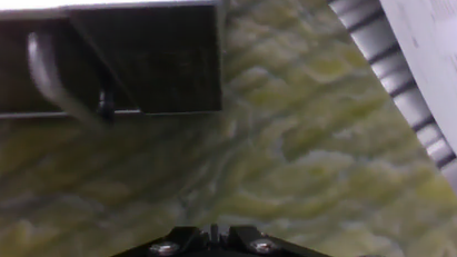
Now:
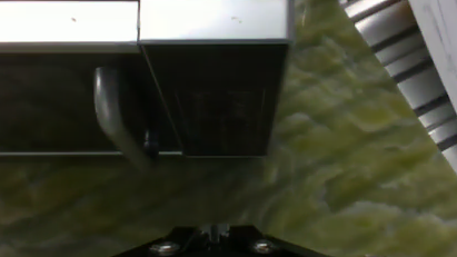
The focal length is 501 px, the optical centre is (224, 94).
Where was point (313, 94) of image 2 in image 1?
[269, 47]
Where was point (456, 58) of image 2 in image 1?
[409, 5]
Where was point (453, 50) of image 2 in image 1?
out of view
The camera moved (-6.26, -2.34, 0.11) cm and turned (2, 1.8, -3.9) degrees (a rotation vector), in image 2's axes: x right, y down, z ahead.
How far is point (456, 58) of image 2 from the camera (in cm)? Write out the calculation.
Match in image 1: (409, 5)
Lens distortion: small
Without the rotation = (409, 5) rotated by (-2, -1.8, 3.9) degrees = (395, 36)
Disparity in x = 395 - 456 = -61 px
Pixels from centre = 395 - 224 = 171 px
Depth = (focal length * move right - pixels from centre * move ahead) / disparity = (501 * (-6.26) - 171 * 0.11) / (-61) = (-3136.26 - 18.81) / (-61) = -3155.07 / (-61) = 51.7 cm
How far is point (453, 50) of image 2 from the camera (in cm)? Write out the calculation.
Match in image 1: out of view, so can't triangulate
Depth: about 52.2 cm
